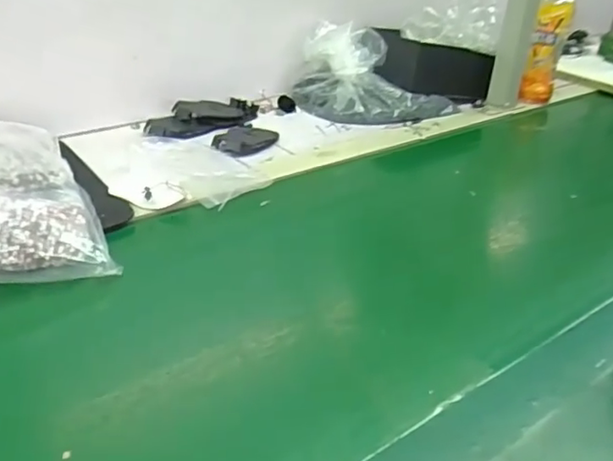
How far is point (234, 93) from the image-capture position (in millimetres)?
1073

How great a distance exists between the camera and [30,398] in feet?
1.97

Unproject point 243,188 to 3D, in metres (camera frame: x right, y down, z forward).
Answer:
(-0.079, -0.052, 0.733)

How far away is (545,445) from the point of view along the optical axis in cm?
41.3

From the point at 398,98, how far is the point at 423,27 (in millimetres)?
191

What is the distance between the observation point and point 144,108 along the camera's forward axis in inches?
40.27

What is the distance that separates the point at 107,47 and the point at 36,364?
0.58 m

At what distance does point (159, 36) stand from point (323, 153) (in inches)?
15.28

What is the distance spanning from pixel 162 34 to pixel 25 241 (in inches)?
22.39

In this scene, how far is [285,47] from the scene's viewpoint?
1080mm

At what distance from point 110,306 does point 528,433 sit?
1.477 ft

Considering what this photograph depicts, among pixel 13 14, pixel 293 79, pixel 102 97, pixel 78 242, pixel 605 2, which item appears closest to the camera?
pixel 78 242

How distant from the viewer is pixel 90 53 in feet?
3.15

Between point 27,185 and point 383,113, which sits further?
point 383,113

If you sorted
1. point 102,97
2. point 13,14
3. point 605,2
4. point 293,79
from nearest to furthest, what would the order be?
point 13,14 → point 102,97 → point 293,79 → point 605,2

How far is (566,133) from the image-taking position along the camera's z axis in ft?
4.94

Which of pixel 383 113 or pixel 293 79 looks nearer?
pixel 383 113

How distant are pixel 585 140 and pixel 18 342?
1361mm

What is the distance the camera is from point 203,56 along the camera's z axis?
1.05 m

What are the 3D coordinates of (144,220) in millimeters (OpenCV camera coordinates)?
(-190, -11, 688)

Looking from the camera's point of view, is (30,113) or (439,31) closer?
(30,113)

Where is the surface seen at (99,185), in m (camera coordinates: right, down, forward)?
(-0.258, -0.057, 0.731)

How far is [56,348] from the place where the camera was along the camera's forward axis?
0.62m
